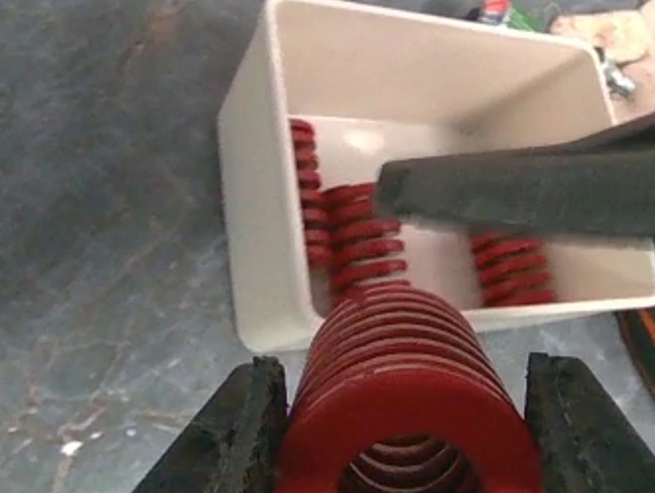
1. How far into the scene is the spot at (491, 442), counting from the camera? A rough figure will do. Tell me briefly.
Measured from the camera, the spot at (491, 442) is 8 centimeters away.
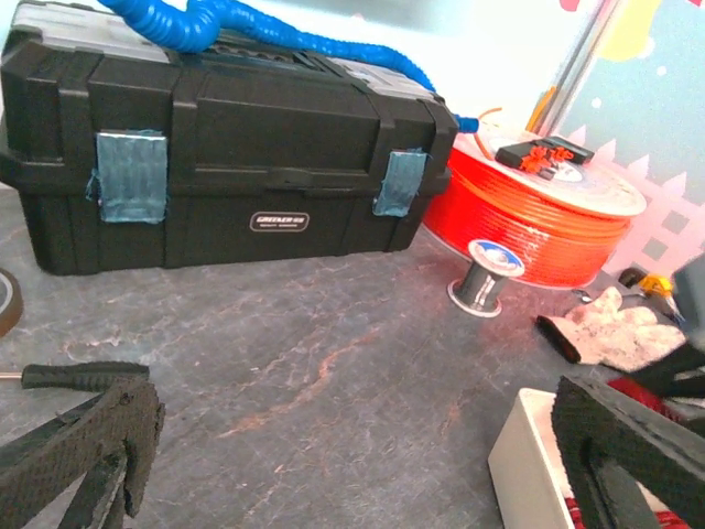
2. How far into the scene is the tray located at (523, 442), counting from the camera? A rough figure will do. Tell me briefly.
Measured from the camera, the tray located at (523, 442) is 28 centimeters away.
